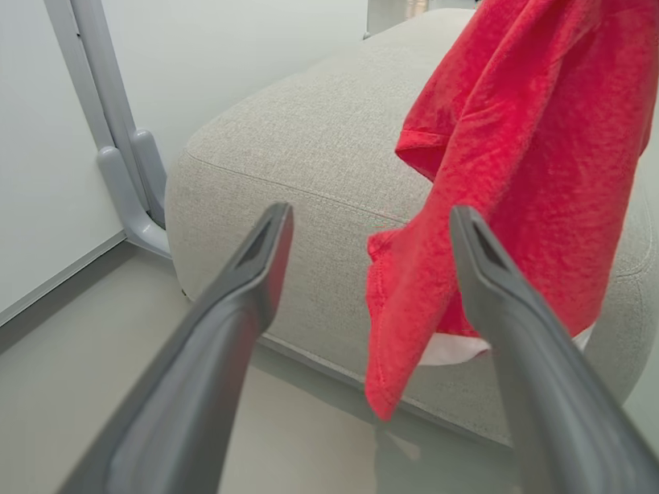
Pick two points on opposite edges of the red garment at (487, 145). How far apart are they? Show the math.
True size ~ 12.3 cm
Endpoints: (408, 116), (627, 197)
Apparent size = sqrt((627 - 408)**2 + (197 - 116)**2) = 233 px
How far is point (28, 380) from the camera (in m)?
0.56
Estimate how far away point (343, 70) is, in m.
0.60
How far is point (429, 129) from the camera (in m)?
0.23
